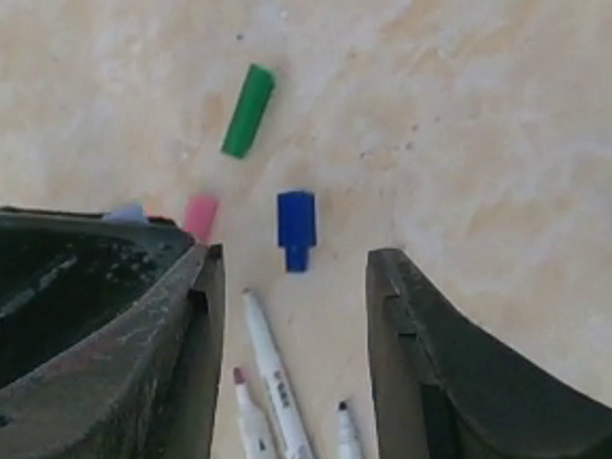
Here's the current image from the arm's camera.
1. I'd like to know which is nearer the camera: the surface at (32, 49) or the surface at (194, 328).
the surface at (194, 328)
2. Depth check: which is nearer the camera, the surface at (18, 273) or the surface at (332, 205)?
the surface at (18, 273)
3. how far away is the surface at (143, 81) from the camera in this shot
42.3 centimeters
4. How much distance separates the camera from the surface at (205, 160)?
39.2 centimeters
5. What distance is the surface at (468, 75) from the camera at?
32.2 centimeters
